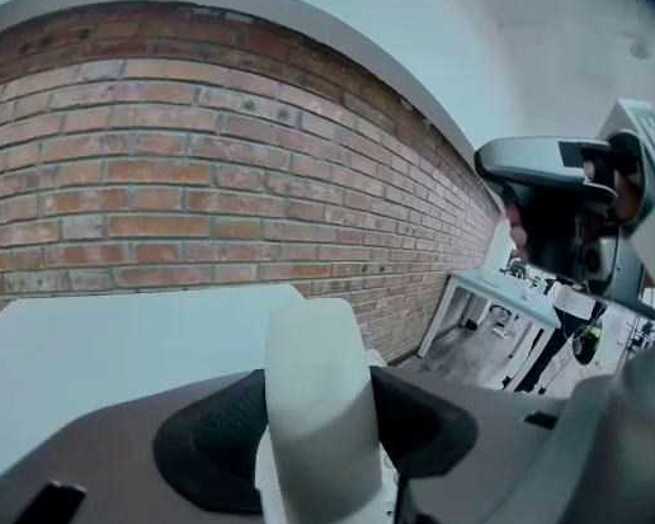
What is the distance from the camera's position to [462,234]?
1225 mm

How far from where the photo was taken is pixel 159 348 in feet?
0.754

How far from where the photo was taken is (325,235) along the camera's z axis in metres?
0.584

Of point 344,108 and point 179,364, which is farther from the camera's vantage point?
point 344,108

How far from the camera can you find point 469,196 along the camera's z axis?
3.680ft

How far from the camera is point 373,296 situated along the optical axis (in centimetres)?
82.3

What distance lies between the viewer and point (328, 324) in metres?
0.081

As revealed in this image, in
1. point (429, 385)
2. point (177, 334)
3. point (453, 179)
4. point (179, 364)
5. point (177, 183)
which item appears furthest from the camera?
point (453, 179)

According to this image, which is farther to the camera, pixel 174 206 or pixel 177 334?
pixel 174 206

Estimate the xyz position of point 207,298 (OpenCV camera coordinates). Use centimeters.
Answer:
(-28.0, 8.4, 39.2)

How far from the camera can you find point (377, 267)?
773 mm

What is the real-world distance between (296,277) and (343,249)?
18.6 centimetres

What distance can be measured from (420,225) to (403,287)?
0.318 metres

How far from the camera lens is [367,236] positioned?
68.8 centimetres

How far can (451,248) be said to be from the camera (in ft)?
3.830

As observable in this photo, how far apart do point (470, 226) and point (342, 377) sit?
65.32 inches

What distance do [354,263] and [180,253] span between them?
542mm

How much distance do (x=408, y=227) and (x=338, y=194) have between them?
410mm

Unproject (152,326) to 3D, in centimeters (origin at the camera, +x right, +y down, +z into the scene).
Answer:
(-32.5, 11.7, 26.4)

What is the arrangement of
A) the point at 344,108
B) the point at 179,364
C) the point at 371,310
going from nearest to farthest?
the point at 179,364 < the point at 344,108 < the point at 371,310

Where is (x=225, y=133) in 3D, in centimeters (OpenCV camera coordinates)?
(-21.9, -28.8, 34.9)

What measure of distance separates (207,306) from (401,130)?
2.771 feet

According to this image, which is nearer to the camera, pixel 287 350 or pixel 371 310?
pixel 287 350
